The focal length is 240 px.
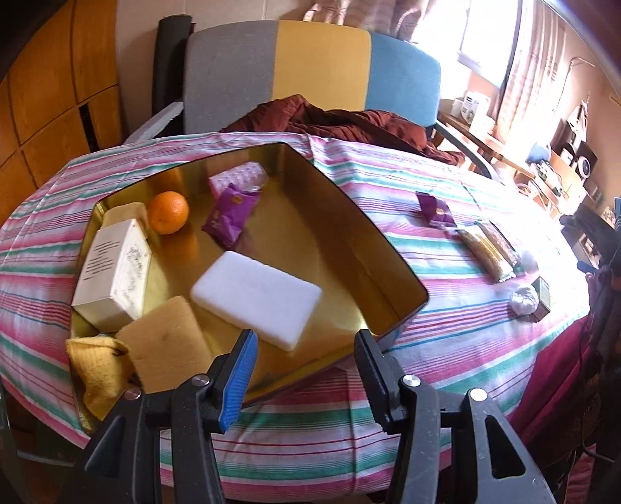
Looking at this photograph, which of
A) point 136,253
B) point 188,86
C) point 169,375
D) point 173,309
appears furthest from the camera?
point 188,86

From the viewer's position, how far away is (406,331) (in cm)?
20.2

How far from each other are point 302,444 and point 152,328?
13.0cm

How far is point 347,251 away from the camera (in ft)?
0.826

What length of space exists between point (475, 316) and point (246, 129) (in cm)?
59.6

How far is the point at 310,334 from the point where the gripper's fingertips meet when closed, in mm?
68

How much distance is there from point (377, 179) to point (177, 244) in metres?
0.312

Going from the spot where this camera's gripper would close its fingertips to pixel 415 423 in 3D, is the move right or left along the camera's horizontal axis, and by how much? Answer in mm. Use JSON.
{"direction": "right", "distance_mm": 28}

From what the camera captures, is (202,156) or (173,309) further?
(202,156)

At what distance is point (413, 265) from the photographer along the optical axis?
0.250 metres

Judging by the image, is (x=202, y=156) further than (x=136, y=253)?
Yes

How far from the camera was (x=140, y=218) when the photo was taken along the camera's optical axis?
8.56 inches

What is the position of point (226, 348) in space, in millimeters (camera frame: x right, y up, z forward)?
(-63, -62, 177)

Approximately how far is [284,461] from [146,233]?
0.842ft

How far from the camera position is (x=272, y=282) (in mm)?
187

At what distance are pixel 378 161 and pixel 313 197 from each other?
0.716 feet

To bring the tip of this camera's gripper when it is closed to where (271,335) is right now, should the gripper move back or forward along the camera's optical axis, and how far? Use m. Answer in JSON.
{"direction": "forward", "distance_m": 0.030}

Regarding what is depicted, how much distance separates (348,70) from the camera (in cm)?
68.7

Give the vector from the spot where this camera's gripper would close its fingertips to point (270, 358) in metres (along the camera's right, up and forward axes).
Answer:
(-0.027, -0.035, 0.049)

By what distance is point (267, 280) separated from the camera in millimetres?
188

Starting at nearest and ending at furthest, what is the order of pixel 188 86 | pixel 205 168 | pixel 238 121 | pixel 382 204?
1. pixel 205 168
2. pixel 382 204
3. pixel 238 121
4. pixel 188 86

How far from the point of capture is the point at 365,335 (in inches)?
3.70

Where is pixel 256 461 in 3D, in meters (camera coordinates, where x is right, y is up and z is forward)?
(-0.035, -0.136, 0.128)

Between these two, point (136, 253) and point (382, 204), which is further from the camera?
point (382, 204)

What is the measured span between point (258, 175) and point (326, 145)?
0.756 feet

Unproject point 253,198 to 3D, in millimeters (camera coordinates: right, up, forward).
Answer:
(-53, 74, 234)

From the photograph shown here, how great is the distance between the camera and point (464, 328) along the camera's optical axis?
0.206m
